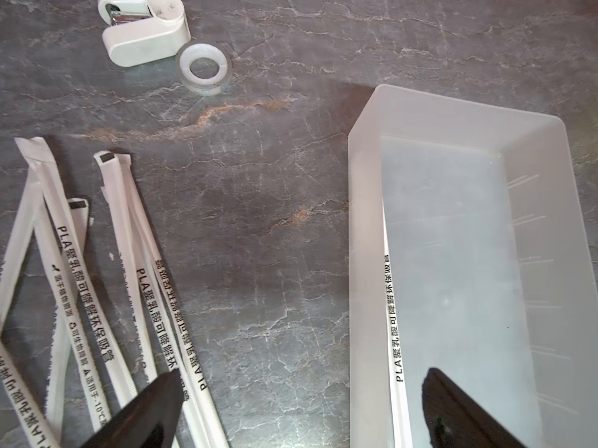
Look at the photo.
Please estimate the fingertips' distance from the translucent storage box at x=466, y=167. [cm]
25.9 cm

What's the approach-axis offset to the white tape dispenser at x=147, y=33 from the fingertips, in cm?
18.7 cm

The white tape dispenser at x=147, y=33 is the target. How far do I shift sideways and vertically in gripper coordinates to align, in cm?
11.9 cm left, 12.6 cm up

